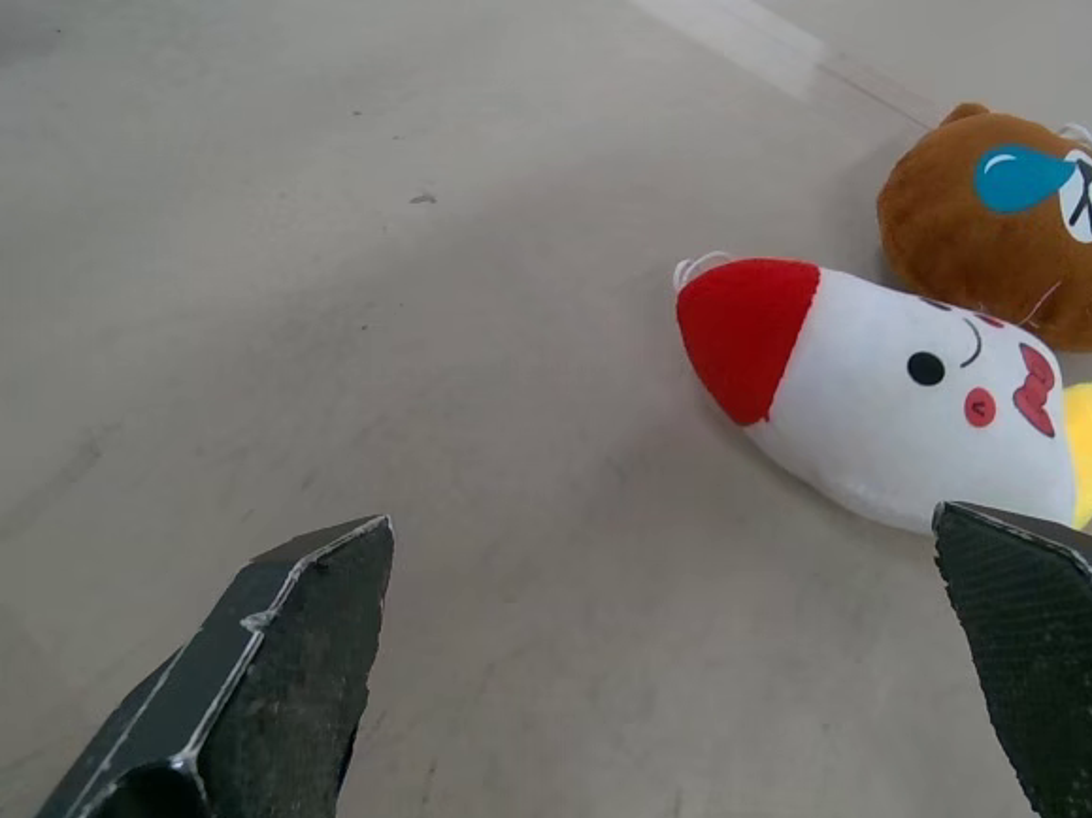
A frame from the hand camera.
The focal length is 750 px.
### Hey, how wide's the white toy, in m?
~0.057 meters

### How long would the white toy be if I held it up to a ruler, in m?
~0.099 meters

